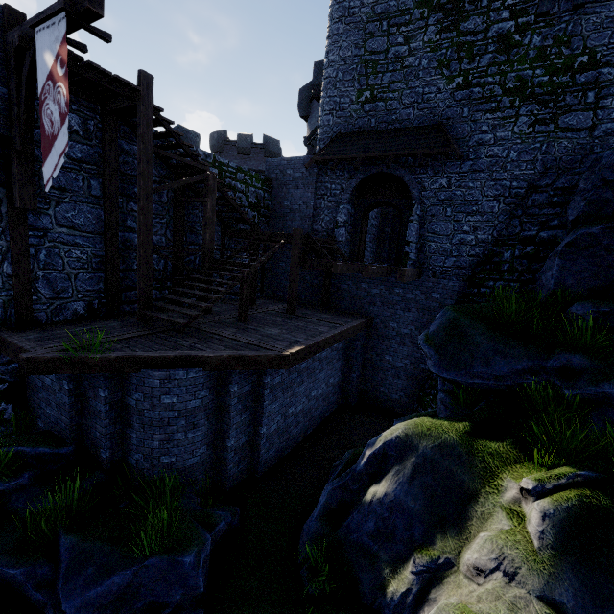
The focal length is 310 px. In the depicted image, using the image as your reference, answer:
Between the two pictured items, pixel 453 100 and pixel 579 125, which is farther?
pixel 453 100

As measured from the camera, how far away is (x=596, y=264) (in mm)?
7492

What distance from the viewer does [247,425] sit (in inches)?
330

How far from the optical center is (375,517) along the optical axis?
5.99 m

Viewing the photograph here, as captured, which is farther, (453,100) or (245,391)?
(453,100)

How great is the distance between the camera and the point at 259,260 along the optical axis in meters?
10.4

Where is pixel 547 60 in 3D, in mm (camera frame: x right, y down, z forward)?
(7816, -8003, 9984)

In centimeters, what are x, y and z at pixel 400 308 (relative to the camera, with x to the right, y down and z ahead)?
(397, 6, 1304)

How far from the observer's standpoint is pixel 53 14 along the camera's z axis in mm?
5082

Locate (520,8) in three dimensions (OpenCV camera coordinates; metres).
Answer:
(7.07, -9.90, 10.17)

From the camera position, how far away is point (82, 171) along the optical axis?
844 centimetres

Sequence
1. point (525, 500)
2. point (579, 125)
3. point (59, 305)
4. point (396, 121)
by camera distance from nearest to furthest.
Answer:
point (525, 500), point (59, 305), point (579, 125), point (396, 121)

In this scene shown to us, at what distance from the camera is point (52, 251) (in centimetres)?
816

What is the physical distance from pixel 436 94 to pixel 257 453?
14.1 meters

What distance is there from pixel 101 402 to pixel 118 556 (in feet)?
9.90

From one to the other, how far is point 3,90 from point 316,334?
9.34 m

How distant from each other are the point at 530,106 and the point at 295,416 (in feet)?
42.8

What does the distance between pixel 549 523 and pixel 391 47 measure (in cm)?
1558

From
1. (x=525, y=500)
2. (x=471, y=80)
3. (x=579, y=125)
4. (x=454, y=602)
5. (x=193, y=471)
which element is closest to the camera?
(x=454, y=602)

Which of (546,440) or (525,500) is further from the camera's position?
(546,440)

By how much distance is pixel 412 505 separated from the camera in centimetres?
578

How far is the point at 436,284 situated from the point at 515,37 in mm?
8562

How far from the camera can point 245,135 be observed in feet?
99.4
